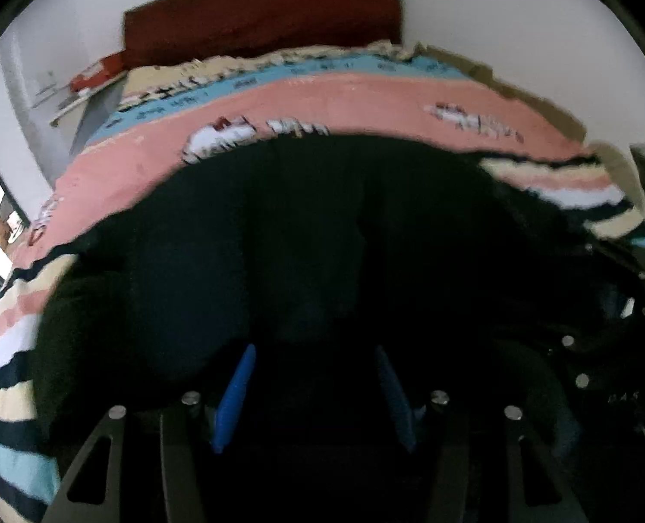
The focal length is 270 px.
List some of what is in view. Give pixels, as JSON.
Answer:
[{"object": "large black garment", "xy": [301, 228]}]

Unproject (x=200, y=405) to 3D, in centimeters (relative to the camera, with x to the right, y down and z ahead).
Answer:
(-3.7, 4.3, 6.6)

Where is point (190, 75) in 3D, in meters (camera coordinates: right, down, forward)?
(-0.562, -0.828, 0.842)

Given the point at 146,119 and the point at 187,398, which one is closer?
the point at 187,398

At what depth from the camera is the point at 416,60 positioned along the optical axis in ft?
2.857

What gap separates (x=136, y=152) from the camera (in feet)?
1.339

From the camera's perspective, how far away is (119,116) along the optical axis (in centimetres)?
67.1

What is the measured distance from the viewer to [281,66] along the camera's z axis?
804 millimetres

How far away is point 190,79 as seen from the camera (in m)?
0.823

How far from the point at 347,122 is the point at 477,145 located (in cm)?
25.9

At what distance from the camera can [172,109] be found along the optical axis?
62.3 cm

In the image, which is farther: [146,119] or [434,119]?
[146,119]

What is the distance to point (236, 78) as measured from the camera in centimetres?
74.4

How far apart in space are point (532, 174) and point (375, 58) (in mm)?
874

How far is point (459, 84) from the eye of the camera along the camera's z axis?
2.311 feet

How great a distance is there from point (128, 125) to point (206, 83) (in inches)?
13.09

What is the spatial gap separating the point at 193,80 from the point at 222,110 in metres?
0.576
